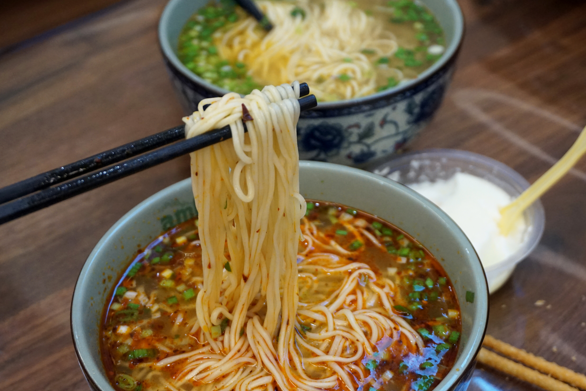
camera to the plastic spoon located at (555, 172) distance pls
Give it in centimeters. 46.5 centimeters
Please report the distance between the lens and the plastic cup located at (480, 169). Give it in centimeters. 50.3 centimeters
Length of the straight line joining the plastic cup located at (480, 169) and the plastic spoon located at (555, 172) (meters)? 0.051 meters
